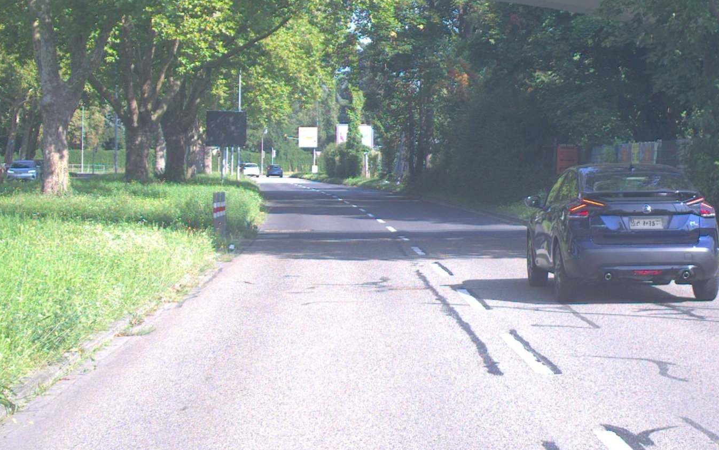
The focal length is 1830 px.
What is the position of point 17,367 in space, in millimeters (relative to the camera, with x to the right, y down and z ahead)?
(-2208, 917, 11896)

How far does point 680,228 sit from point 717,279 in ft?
2.16

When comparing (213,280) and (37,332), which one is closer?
(37,332)

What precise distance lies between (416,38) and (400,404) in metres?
62.2

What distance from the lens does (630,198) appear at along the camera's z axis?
19181 millimetres

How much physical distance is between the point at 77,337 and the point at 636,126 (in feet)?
130

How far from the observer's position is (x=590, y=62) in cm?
5080

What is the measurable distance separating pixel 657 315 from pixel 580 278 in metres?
1.37

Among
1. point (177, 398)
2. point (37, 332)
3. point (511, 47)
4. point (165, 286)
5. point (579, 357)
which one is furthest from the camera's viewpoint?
point (511, 47)

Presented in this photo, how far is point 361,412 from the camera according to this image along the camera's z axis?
11.4 metres

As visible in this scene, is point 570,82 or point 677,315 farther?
point 570,82

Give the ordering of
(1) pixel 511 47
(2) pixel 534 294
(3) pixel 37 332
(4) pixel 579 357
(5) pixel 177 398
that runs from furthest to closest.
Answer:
(1) pixel 511 47 → (2) pixel 534 294 → (4) pixel 579 357 → (3) pixel 37 332 → (5) pixel 177 398

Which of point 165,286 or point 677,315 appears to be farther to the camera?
point 165,286

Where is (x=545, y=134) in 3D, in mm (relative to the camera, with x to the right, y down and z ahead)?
(5631, -2702, 55313)

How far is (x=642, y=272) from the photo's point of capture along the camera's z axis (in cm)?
1895

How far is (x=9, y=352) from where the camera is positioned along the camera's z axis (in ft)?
40.8

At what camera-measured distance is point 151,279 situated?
65.1 ft

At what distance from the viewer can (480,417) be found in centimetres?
1124

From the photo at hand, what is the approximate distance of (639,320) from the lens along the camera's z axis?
701 inches

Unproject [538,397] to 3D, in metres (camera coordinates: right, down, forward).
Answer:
(1.19, 1.14, 12.19)

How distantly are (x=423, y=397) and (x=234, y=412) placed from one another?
1393mm

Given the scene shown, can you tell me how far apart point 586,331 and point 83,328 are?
5382 mm

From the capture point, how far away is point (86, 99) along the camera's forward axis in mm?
48305
